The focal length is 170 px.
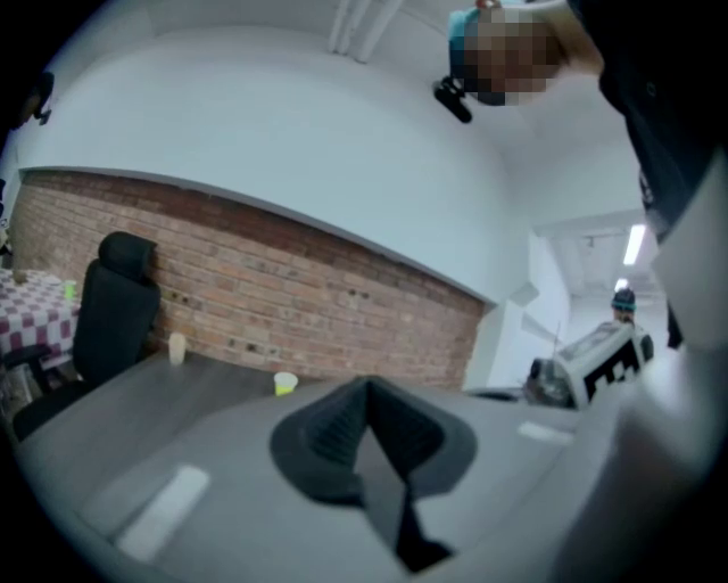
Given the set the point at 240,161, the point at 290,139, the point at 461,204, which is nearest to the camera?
the point at 240,161

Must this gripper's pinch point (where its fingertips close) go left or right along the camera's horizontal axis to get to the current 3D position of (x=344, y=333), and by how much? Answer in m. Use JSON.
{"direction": "left", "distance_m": 0.099}

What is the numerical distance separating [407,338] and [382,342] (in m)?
0.16

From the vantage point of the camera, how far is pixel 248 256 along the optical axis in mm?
603

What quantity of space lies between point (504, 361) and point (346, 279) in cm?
136.9

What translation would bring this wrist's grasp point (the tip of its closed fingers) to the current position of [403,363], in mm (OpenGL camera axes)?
(209, -355, -789)

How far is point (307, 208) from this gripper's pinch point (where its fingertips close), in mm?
610

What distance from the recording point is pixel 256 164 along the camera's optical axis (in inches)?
19.00

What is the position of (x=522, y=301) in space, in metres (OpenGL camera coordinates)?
(1.304, -0.089, -1.118)

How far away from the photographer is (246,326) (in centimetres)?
60.2

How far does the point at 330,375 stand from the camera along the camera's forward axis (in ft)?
2.42

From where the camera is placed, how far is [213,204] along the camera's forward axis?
529mm

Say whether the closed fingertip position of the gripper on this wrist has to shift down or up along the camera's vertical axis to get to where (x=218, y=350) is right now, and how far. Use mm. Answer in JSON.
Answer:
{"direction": "down", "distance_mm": 189}

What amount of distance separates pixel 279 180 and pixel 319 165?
167 millimetres

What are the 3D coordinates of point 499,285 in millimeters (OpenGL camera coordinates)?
(1013, 38, -1089)

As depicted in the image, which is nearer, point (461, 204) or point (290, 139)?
point (290, 139)

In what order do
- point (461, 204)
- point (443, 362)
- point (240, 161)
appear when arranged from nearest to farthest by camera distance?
point (240, 161) → point (461, 204) → point (443, 362)

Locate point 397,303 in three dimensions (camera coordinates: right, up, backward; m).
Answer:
(0.172, -0.068, -0.876)

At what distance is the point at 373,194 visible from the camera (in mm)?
669

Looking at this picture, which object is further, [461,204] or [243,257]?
[461,204]

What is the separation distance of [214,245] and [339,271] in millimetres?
538

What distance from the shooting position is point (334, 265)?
2.442ft

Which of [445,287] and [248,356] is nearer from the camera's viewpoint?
[248,356]

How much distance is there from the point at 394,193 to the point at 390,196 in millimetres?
29

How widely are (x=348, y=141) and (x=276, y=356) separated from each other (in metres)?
0.98

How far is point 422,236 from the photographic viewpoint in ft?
2.53

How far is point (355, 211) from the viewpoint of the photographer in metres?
0.64
